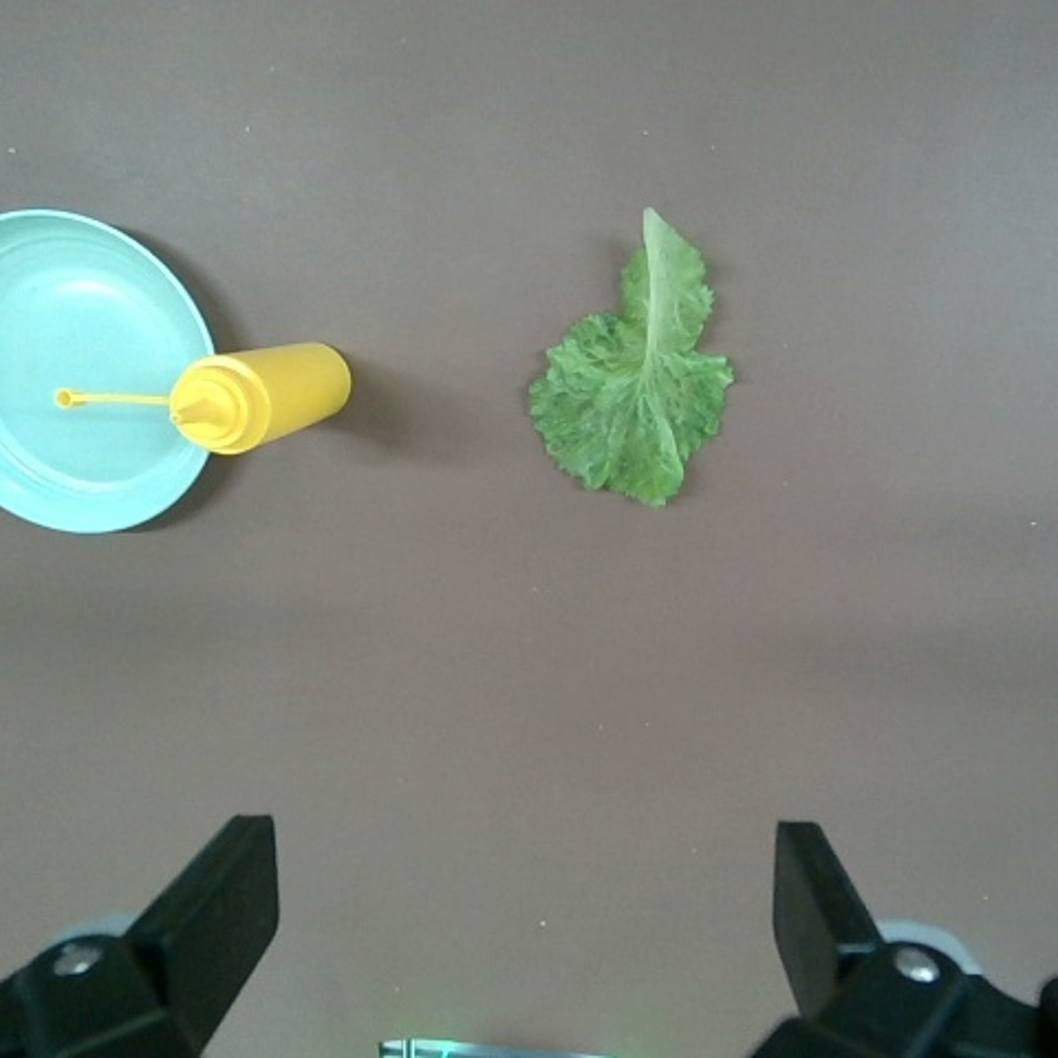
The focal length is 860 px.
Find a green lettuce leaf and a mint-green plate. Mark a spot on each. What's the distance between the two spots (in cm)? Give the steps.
Green lettuce leaf: pixel (624, 402), depth ~ 52.6 cm
Mint-green plate: pixel (38, 303), depth ~ 53.3 cm
Offset in the image plane ~ 37.5 cm
Depth offset = 53.3 - 52.6 = 0.7 cm
Distance = sqrt(offset in the image plane**2 + depth offset**2) = sqrt(37.5**2 + 0.7**2) = 37.5 cm
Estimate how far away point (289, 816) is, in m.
0.630
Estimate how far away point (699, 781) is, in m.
0.606
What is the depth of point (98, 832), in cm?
64.1
